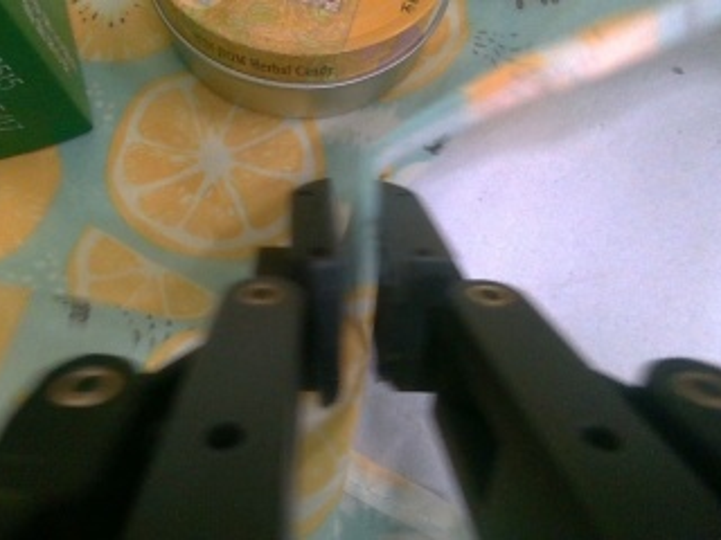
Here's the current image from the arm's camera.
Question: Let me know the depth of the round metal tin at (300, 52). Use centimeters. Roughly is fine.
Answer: 10 cm

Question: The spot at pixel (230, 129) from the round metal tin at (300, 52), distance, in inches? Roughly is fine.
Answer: 1 in

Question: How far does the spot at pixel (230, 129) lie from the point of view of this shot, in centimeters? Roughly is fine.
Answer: 11 cm

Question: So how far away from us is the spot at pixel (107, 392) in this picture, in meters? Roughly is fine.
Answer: 0.06 m

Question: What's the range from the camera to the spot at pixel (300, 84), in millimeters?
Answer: 106 mm

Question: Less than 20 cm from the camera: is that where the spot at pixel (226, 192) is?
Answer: Yep

